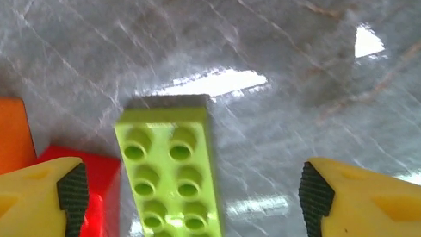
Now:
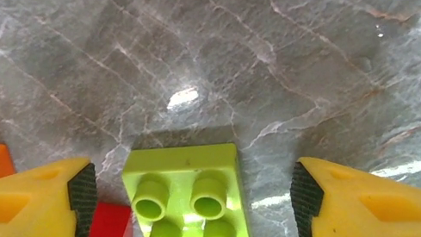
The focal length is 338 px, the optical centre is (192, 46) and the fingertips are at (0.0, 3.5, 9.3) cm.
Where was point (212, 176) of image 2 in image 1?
[186, 130]
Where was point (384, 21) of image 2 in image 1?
[320, 15]
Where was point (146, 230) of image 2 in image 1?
[132, 172]
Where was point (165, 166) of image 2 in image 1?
[150, 122]
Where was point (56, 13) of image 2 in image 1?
out of view
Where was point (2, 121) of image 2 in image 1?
[21, 80]
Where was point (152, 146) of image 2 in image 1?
[141, 107]
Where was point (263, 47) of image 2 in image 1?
[230, 30]
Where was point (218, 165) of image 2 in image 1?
[191, 123]
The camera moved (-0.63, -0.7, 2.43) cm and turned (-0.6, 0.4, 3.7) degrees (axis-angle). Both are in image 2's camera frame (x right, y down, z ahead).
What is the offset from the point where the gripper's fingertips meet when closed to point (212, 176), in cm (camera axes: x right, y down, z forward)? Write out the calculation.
Match in image 1: (186, 130)
Lens distortion: small
With the camera's turn undone = (186, 130) rotated by (0.6, -0.4, -3.7) degrees = (189, 127)
Parallax in y = 127 − 176 = -49 px
Pixels from centre = 127 − 46 = 81 px
Depth = (focal length × move down − pixels from centre × move ahead) ÷ parallax = (338 × (-0.7) − 81 × 2.43) ÷ (-49) = (-236.6 − 196.83) ÷ (-49) = -433.43 ÷ (-49) = 8.8 cm
Right of the camera = (x − centre x) × depth ÷ focal length = (212 − 192) × 8.8 ÷ 338 = 0.5 cm
Down from the camera = (y − centre y) × depth ÷ focal length = (176 − 46) × 8.8 ÷ 338 = 3.4 cm
Offset = (right, down, depth) − fingertips = (0.5, 3.4, 8.8) − (0.0, 3.5, 9.3) = (0.5, -0.1, -0.5) cm
Would the fingertips close on that exact spot? yes
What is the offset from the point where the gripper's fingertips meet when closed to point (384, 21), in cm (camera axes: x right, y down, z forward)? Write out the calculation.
Match in image 1: (320, 15)
Lens distortion: small
With the camera's turn undone = (320, 15) rotated by (0.6, -0.4, -3.7) degrees = (315, 3)
Parallax in x = 315 − 384 = -69 px
Pixels from centre = 315 − 192 = 123 px
Depth = (focal length × move right − pixels from centre × move ahead) ÷ parallax = (338 × (-0.63) − 123 × 2.43) ÷ (-69) = (-212.94 − 298.89) ÷ (-69) = -511.83 ÷ (-69) = 7.4 cm
Right of the camera = (x − centre x) × depth ÷ focal length = (384 − 192) × 7.4 ÷ 338 = 4.2 cm
Down from the camera = (y − centre y) × depth ÷ focal length = (21 − 46) × 7.4 ÷ 338 = -0.5 cm
Offset = (right, down, depth) − fingertips = (4.2, -0.5, 7.4) − (0.0, 3.5, 9.3) = (4.2, -4.0, -1.9) cm
Would the fingertips close on that exact spot? no
